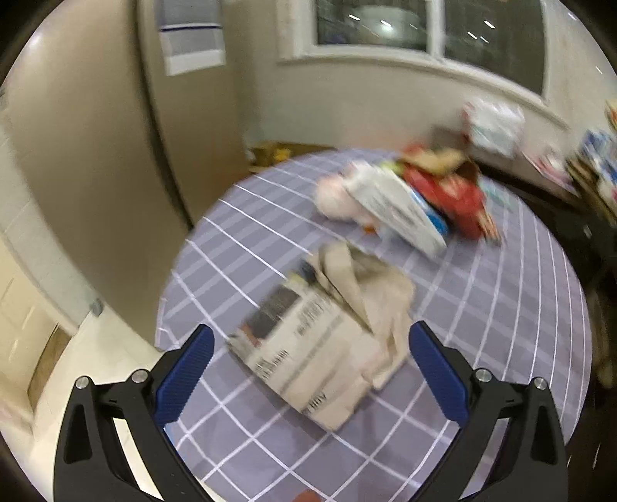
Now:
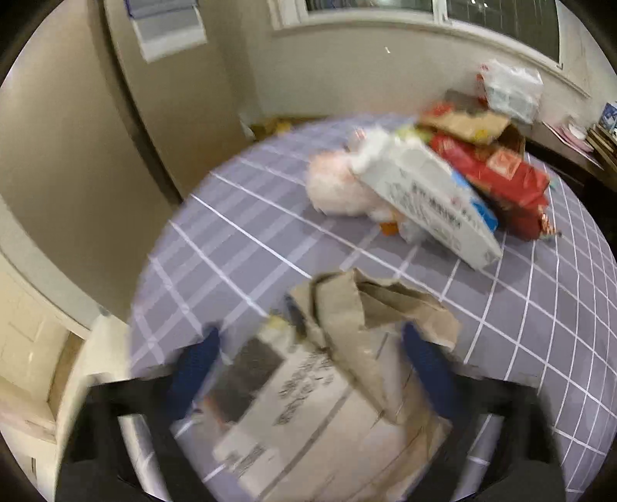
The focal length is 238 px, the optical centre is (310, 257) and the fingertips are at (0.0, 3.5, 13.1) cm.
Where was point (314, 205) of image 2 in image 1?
[320, 211]
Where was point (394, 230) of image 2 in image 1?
[373, 231]
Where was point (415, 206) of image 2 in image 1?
[387, 214]
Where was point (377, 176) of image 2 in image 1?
[363, 194]
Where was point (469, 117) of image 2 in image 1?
[435, 156]
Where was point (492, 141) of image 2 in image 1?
[449, 173]
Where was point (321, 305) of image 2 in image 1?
[326, 262]
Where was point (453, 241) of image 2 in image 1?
[410, 236]
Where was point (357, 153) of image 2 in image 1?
[350, 179]
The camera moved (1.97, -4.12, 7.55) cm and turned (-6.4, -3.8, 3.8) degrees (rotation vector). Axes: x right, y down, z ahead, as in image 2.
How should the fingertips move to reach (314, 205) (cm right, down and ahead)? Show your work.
Match in image 1: (320, 211)
Lens distortion: small
Corrected for the turn = (320, 211) rotated by (6.4, 3.8, -3.8) degrees = (332, 181)
Disparity in y = 181 − 205 = -24 px
Pixels from centre = 181 − 257 = -76 px
Depth = (focal length × move down − pixels from centre × move ahead) / disparity = (238 × (-4.12) − (-76) × 7.55) / (-24) = (-980.56 − (-573.8)) / (-24) = -406.76 / (-24) = 16.9 cm
Right of the camera = (x − centre x) × depth / focal length = (314 − 310) × 16.9 / 238 = 0.3 cm
Down from the camera = (y − centre y) × depth / focal length = (205 − 257) × 16.9 / 238 = -3.7 cm
From the fingertips = (right, down, depth) − fingertips = (0.3, -3.7, 16.9) − (0.0, 3.5, 13.1) = (0.3, -7.2, 3.8) cm
Between the fingers? no
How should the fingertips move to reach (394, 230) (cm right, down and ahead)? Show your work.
Match in image 1: (373, 231)
Lens distortion: small
Corrected for the turn = (373, 231) rotated by (6.4, 3.8, -3.8) degrees = (389, 198)
Disparity in y = 198 − 230 = -32 px
Pixels from centre = 198 − 257 = -59 px
Depth = (focal length × move down − pixels from centre × move ahead) / disparity = (238 × (-4.12) − (-59) × 7.55) / (-32) = (-980.56 − (-445.45)) / (-32) = -535.11 / (-32) = 16.7 cm
Right of the camera ≈ 6.2 cm
Down from the camera ≈ -2.0 cm
From the fingertips = (right, down, depth) − fingertips = (6.2, -2.0, 16.7) − (0.0, 3.5, 13.1) = (6.2, -5.5, 3.6) cm
Between the fingers? no
